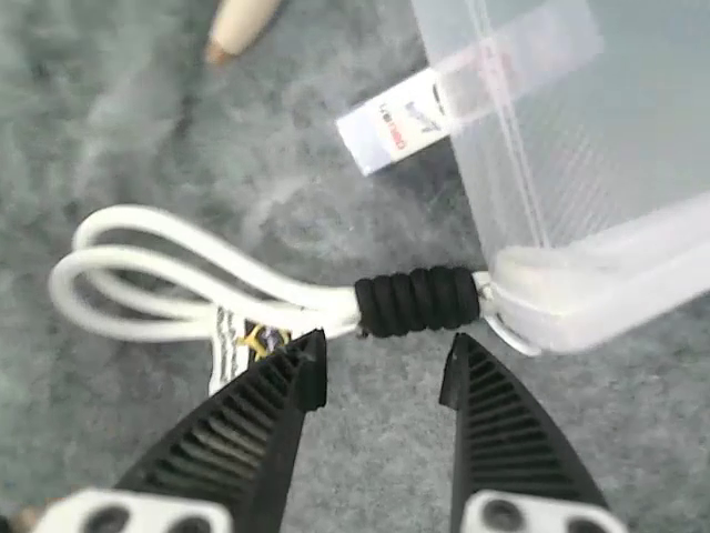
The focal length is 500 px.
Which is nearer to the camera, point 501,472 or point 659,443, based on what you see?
point 501,472

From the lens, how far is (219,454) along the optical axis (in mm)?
88

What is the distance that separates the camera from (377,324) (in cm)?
14.0

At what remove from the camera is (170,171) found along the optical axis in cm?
14.4

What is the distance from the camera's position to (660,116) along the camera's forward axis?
0.12m

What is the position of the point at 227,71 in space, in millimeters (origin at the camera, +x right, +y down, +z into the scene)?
(-37, -52, 134)

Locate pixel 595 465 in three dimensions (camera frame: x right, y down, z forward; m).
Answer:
(0.072, 0.062, 0.158)

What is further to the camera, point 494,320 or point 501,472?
point 494,320

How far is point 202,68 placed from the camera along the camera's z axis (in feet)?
0.44

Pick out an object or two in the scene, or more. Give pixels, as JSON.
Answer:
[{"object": "black cord wrap", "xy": [421, 301]}]

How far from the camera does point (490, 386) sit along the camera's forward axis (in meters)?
0.11

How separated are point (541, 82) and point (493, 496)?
0.10m

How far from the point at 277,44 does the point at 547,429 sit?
0.11 m

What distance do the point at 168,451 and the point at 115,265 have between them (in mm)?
86

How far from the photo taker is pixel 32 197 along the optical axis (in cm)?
15.3

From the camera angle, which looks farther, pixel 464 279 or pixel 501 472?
pixel 464 279

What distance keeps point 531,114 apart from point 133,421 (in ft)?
0.52

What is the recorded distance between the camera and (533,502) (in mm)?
76
